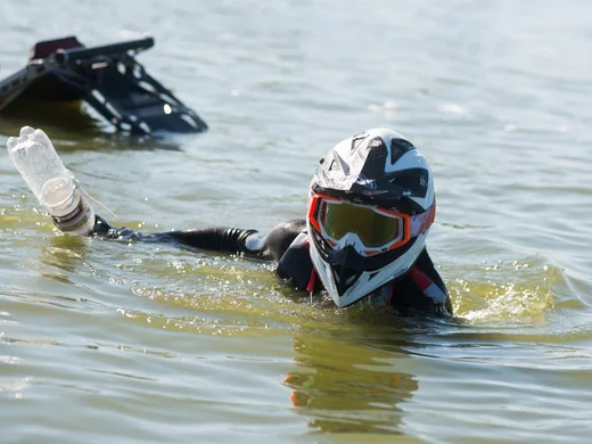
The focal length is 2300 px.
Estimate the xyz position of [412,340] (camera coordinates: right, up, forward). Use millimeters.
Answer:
(553, -564, 10912)

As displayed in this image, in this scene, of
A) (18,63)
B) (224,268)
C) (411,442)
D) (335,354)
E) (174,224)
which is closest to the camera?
(411,442)

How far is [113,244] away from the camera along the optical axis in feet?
43.7

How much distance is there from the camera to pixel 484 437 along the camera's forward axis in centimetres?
859

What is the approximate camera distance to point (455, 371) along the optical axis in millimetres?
10083

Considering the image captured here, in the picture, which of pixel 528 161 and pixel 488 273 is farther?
pixel 528 161

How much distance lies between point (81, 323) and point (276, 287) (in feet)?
7.05

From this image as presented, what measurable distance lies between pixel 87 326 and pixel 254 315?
119 cm

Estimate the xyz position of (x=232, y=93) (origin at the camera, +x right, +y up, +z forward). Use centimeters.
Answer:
(-69, 141, 2530)

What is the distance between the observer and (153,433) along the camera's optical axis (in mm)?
8010

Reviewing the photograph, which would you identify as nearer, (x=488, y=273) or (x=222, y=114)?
(x=488, y=273)

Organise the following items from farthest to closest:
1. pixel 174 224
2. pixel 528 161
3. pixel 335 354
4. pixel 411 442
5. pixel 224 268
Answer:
pixel 528 161 → pixel 174 224 → pixel 224 268 → pixel 335 354 → pixel 411 442

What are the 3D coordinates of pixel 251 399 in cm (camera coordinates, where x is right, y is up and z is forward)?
(-17, -68, 885)

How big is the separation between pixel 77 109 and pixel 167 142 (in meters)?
2.31

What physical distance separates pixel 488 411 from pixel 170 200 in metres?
7.75

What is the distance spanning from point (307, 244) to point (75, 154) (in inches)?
277

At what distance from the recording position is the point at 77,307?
1065 centimetres

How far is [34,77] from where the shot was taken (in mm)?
20167

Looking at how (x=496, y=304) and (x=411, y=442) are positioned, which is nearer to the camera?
(x=411, y=442)

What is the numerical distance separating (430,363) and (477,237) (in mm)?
5886

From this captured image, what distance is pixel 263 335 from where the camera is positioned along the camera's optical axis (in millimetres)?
10477

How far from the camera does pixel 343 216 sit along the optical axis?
1081 centimetres

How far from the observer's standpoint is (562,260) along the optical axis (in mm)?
15195
